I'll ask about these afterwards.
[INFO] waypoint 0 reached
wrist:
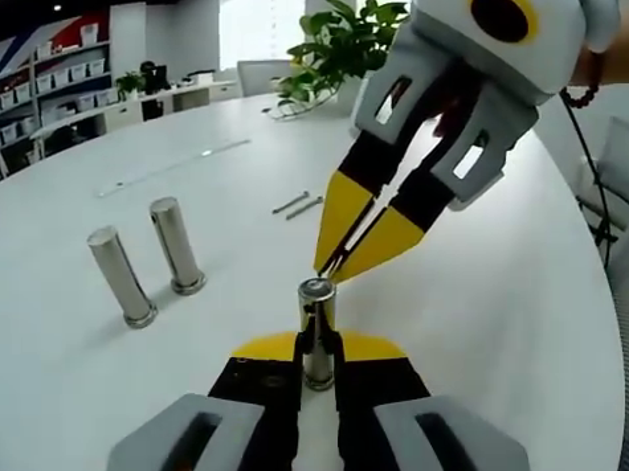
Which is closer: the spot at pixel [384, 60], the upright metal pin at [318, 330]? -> the upright metal pin at [318, 330]
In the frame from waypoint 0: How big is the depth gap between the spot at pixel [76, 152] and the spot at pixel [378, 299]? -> 14.7 inches
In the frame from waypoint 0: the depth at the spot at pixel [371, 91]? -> 4.4 inches
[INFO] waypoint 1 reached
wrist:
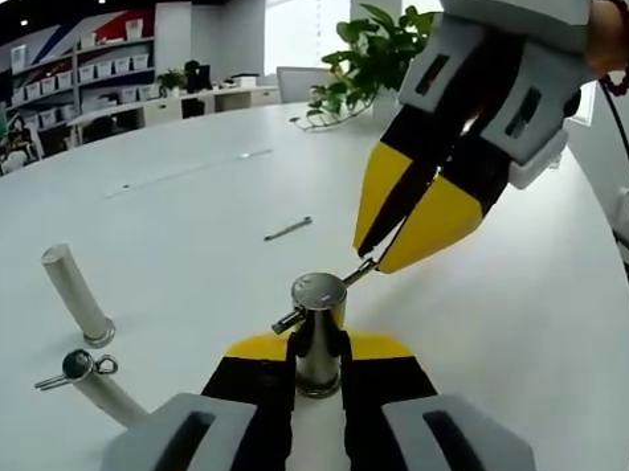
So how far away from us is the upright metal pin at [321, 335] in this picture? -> 4.0 inches
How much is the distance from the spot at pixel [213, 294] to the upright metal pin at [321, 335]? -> 4.2 inches
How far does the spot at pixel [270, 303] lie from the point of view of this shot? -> 6.9 inches
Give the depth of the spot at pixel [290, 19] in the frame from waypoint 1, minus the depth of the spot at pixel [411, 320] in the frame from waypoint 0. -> 115.6 inches
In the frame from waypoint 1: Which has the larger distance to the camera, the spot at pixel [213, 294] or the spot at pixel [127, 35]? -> the spot at pixel [127, 35]
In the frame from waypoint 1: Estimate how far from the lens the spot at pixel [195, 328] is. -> 6.1 inches
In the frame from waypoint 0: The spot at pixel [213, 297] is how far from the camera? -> 7.0 inches
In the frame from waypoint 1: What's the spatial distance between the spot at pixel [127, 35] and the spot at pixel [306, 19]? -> 124.2 inches
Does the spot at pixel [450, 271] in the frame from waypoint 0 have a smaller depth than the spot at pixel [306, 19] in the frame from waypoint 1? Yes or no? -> yes
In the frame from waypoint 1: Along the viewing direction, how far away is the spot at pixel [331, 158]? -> 17.3 inches
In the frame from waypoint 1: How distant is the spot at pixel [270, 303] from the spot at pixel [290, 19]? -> 167.7 inches
